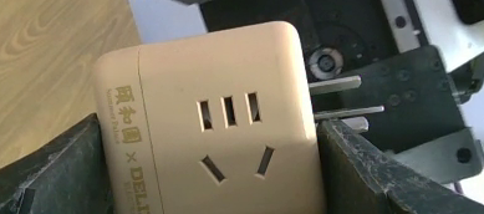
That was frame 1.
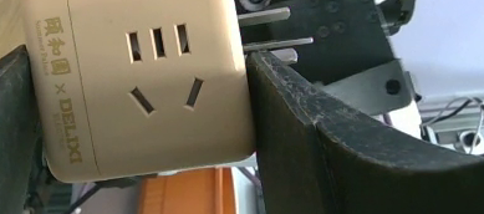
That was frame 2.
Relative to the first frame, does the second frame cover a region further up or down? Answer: down
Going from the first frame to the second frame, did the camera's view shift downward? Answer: yes
